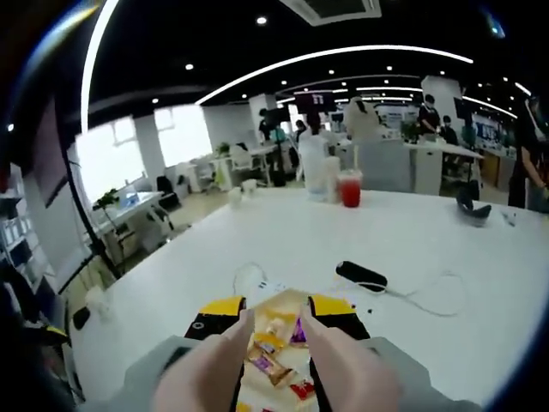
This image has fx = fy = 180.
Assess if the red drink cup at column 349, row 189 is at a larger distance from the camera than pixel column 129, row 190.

No.

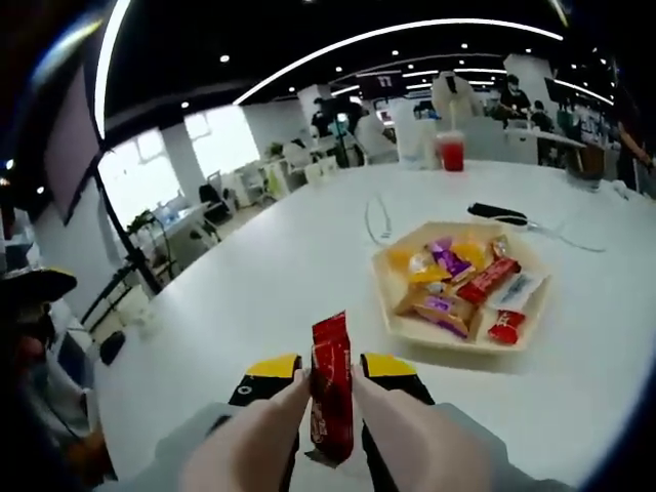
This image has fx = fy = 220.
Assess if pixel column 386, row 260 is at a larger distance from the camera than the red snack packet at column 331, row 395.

Yes.

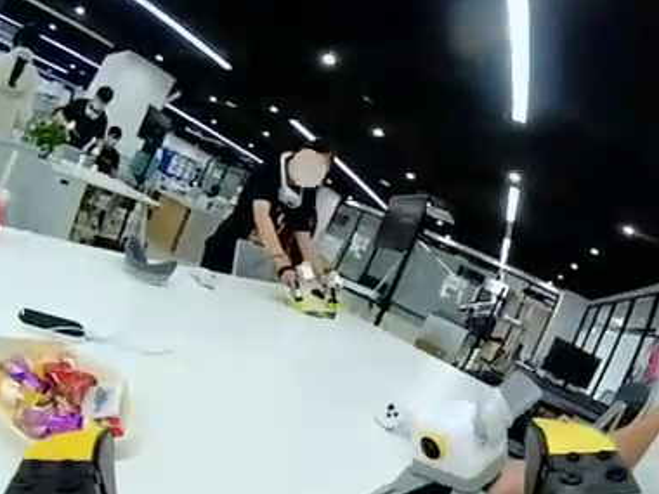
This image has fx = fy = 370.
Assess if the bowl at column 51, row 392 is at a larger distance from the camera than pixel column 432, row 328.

No.

